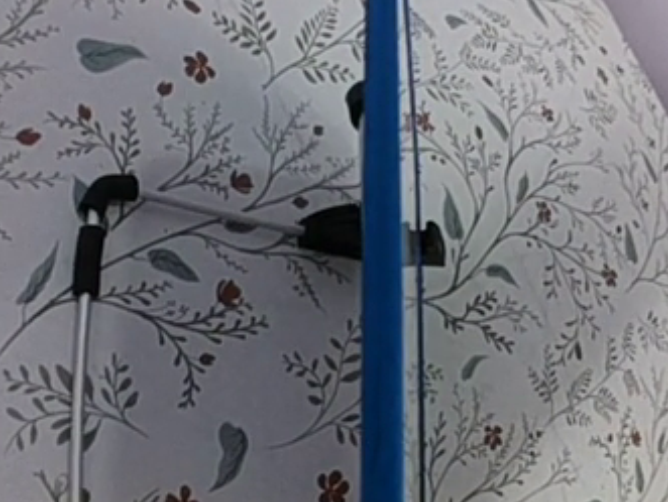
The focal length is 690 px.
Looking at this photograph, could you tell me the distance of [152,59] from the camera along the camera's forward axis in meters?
0.300

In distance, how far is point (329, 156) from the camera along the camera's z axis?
34.2cm

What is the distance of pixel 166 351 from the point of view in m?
0.260

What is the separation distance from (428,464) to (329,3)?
0.260 m

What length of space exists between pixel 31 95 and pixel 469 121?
0.868 ft

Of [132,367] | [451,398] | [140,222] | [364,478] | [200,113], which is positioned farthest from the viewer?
[451,398]

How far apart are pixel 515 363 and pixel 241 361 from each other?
16.9cm

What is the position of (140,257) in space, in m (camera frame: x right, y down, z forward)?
(-0.077, 0.002, 0.266)

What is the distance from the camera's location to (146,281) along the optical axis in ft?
0.869

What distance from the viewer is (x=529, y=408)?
1.203ft

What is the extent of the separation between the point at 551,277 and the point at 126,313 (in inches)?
10.66

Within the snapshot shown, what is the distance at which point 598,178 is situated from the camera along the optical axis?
49.4cm

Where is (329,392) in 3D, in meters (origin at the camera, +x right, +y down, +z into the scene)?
(-0.002, 0.062, 0.296)

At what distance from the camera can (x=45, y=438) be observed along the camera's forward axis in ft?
0.726

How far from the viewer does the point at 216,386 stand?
26.7 centimetres

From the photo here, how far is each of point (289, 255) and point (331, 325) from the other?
3.7 centimetres

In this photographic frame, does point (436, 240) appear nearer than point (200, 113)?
No

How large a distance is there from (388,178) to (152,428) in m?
0.182

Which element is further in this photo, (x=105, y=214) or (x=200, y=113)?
(x=200, y=113)

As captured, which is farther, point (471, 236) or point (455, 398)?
point (471, 236)

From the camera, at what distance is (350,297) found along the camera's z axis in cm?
32.1

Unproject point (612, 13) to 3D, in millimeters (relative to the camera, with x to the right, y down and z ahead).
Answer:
(302, -263, 681)

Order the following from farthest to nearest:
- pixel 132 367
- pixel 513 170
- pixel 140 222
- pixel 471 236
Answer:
pixel 513 170, pixel 471 236, pixel 140 222, pixel 132 367
